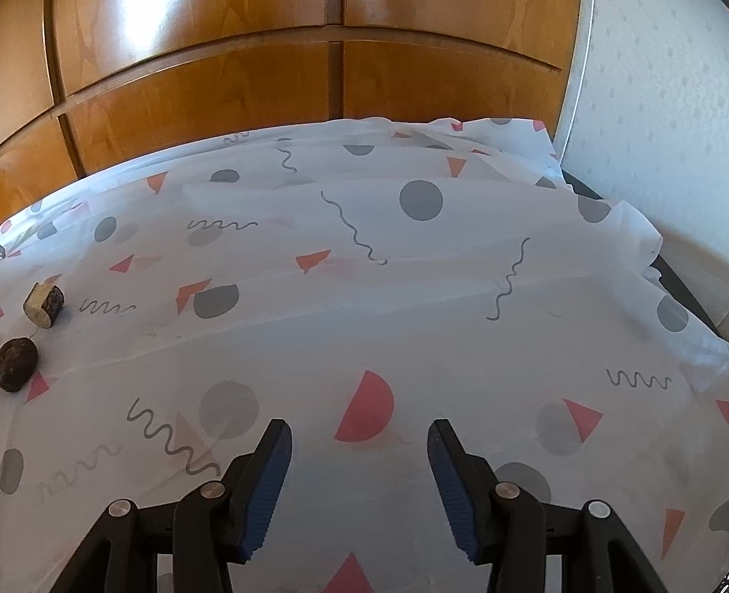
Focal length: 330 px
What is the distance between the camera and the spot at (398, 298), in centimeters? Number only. 19.3
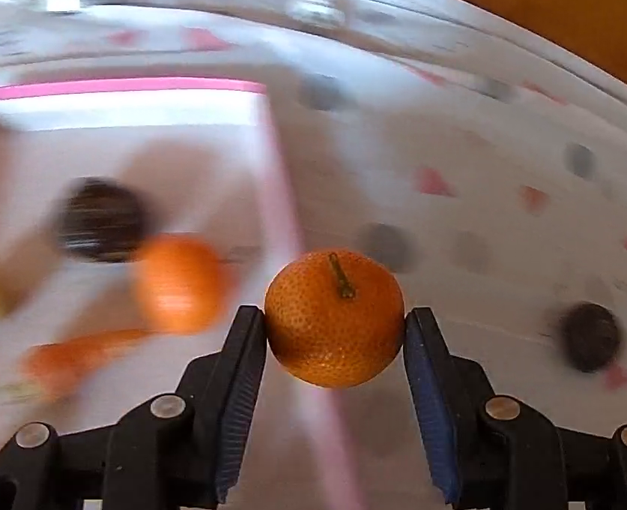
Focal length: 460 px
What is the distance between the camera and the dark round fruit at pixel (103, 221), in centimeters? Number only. 17.5
